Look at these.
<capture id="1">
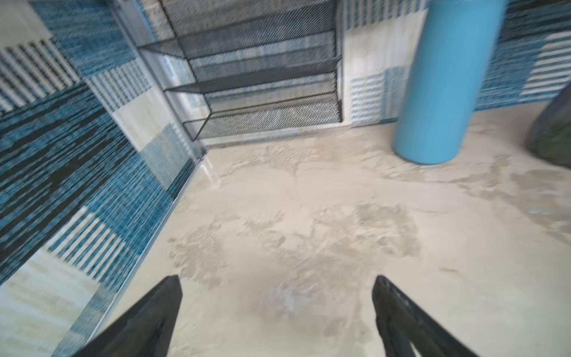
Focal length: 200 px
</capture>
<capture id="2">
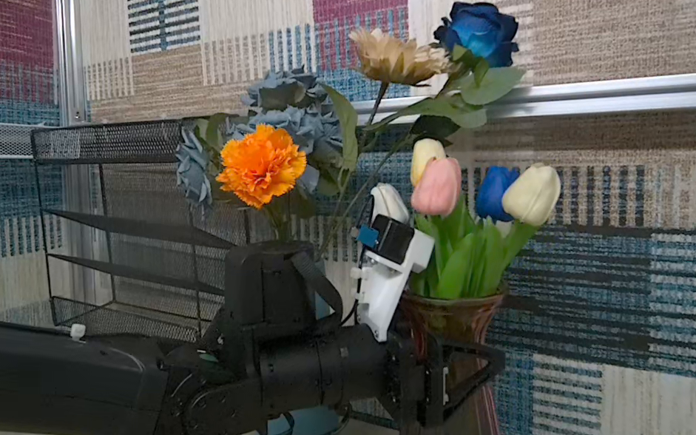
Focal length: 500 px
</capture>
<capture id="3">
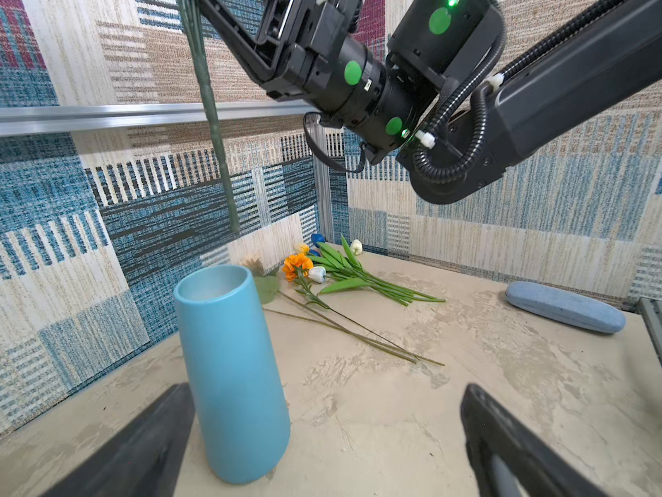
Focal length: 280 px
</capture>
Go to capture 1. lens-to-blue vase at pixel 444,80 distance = 26 cm.
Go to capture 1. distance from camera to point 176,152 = 54 cm.
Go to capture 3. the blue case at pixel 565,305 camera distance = 48 cm.
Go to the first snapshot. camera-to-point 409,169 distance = 35 cm.
